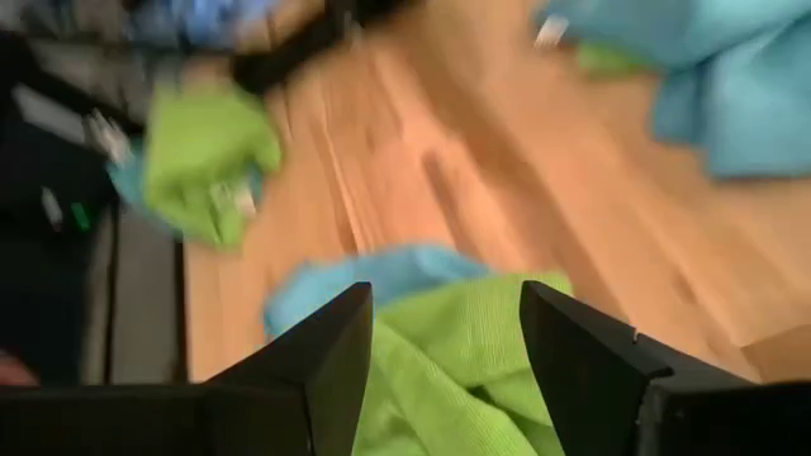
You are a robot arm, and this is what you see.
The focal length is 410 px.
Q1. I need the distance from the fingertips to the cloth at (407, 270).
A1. 22.5cm

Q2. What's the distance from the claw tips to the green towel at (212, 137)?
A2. 44.4cm

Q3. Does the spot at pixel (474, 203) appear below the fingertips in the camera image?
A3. no

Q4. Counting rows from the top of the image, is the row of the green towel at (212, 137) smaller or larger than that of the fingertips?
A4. smaller

